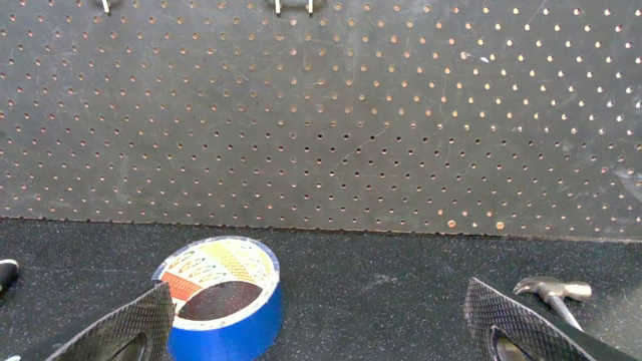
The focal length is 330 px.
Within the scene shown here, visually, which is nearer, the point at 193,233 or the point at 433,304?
the point at 433,304

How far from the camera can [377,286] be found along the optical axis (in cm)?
29.5

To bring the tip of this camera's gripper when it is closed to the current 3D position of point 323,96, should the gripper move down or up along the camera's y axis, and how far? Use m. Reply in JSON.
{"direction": "up", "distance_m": 0.113}

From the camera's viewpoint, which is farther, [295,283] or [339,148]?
[339,148]

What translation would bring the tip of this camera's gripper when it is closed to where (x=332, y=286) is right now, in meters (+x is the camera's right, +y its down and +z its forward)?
(0.012, 0.061, 0.195)

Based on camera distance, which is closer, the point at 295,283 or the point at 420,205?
the point at 295,283

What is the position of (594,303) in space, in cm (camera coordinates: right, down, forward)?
(23.6, 10.3, 28.0)

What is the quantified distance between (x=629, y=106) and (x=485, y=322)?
345 millimetres

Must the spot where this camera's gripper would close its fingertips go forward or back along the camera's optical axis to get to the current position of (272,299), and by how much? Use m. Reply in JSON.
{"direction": "forward", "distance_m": 0.132}

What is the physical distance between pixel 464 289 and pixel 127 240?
1.104 feet

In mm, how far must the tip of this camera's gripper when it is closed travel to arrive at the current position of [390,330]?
187

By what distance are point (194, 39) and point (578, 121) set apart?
1.212ft

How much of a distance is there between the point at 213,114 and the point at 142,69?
7.7 cm

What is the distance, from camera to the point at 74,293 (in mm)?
283

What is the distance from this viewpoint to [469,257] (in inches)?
12.90

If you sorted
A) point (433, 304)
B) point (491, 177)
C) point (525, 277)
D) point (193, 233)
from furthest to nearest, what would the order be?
point (193, 233) > point (491, 177) > point (525, 277) > point (433, 304)

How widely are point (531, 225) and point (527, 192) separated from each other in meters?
0.040

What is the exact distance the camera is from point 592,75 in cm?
29.6

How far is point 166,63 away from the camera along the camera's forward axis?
0.309 m

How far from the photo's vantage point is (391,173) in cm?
33.6

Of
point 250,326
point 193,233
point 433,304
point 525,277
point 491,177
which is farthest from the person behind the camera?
point 193,233

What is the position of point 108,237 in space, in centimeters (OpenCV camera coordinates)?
(-22.4, 5.7, 34.7)

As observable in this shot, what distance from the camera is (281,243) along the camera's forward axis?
342 millimetres

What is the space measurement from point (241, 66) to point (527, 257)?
0.336 meters

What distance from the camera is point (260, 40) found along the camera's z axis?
0.298m

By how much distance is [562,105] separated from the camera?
12.06 inches

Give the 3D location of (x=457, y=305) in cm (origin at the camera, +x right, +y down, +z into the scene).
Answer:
(11.8, 10.3, 27.8)
